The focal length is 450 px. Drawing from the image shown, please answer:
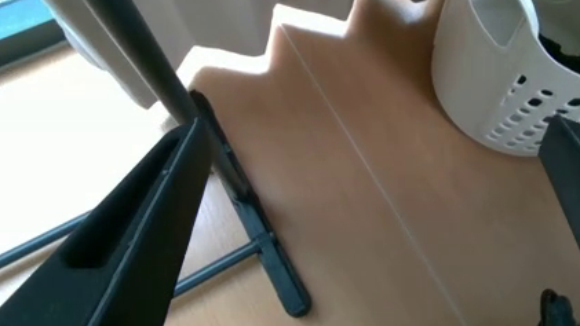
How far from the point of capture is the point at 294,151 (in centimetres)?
78.8

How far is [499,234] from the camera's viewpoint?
28.10 inches

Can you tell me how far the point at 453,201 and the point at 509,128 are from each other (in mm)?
165

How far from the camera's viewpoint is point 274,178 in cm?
77.4

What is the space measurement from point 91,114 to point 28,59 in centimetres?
15.5

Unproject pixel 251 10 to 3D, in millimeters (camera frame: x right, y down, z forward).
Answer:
(-57, -236, 698)

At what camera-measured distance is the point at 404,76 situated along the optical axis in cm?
82.3

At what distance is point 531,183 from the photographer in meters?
0.738

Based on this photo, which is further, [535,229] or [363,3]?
[363,3]

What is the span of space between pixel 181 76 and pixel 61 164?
0.244 m

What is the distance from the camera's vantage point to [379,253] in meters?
0.719

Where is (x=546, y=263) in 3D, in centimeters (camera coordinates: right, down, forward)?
(41.9, 16.6, 69.2)

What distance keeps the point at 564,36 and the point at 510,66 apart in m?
0.427

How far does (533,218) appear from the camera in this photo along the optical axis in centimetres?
71.8

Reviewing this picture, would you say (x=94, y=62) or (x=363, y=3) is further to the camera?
(x=363, y=3)

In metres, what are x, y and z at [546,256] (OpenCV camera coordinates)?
(0.421, 0.155, 0.695)

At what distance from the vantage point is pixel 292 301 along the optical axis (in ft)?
2.217

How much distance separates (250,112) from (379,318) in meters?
0.413

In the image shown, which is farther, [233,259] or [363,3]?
[363,3]

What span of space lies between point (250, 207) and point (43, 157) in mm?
363

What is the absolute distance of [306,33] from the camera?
2.846ft
